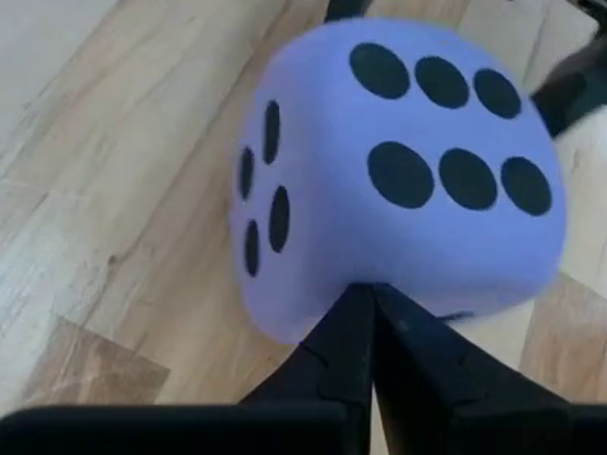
how far away is the surface at column 560, row 358 from the camera in this shot
A rough figure will do. Answer in a sentence.
Answer: The depth is 22 centimeters.
Determine the distance from the surface at column 560, row 358 to the surface at column 239, row 366. A rough figure will do. Answer in a sentence.
Answer: The distance is about 15 centimeters.
In this image, is the surface at column 220, row 178 over 30 centimeters away from the camera? Return a boolean.
Answer: False
